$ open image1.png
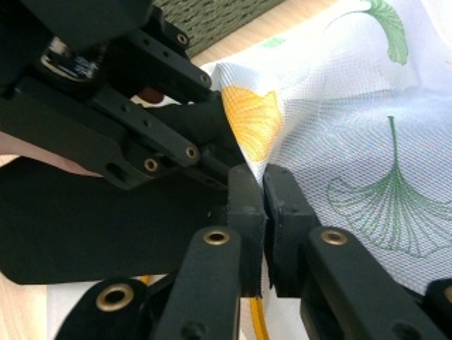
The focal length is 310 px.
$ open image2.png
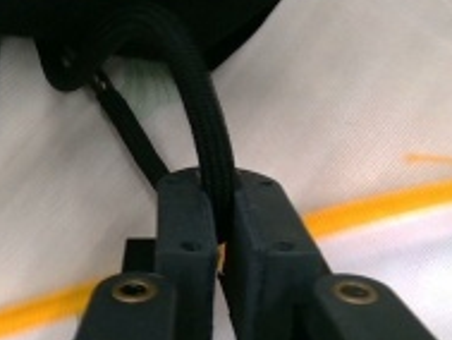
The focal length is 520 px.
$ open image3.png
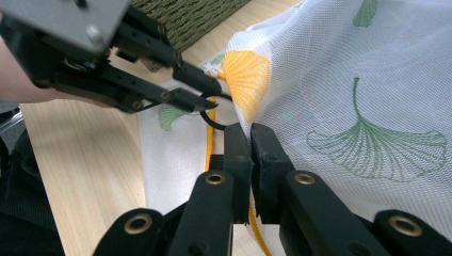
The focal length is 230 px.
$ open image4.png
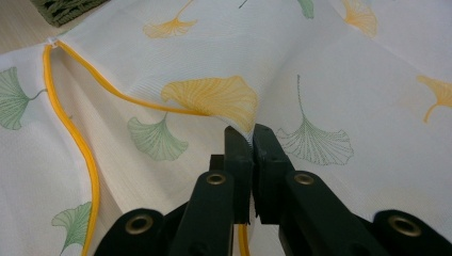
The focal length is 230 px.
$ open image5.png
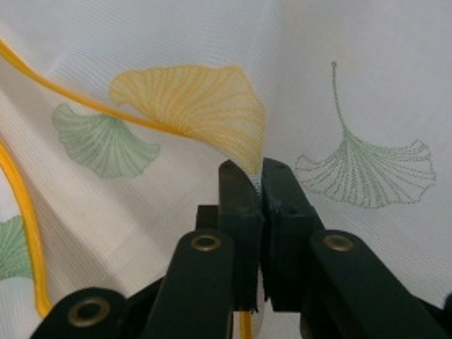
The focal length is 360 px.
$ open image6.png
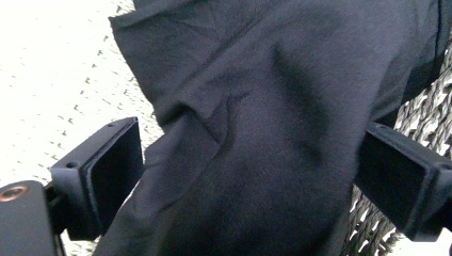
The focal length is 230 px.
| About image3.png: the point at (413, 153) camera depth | 191 mm |
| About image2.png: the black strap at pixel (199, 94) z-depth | 95 mm |
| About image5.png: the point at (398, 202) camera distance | 152 mm |
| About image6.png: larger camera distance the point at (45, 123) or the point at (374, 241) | The point at (45, 123) |
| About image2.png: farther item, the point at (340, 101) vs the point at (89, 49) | The point at (340, 101) |
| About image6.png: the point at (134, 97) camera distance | 161 mm |
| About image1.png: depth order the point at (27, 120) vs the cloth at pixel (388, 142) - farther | The cloth at pixel (388, 142) |
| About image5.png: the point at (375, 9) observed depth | 179 mm |
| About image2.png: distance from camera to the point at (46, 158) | 132 mm |
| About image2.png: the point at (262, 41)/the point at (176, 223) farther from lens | The point at (262, 41) |
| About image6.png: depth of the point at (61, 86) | 159 mm |
